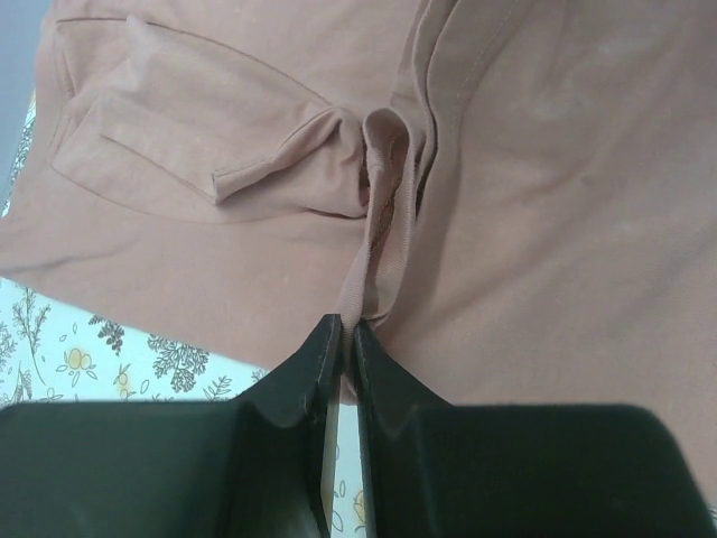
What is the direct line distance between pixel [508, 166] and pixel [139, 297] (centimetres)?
21.7 cm

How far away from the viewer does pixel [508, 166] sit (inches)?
7.1 in

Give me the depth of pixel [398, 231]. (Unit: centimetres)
17.3 cm

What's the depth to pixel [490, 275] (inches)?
6.9 in

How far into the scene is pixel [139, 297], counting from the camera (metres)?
0.263 m

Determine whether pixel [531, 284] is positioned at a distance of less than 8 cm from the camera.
no

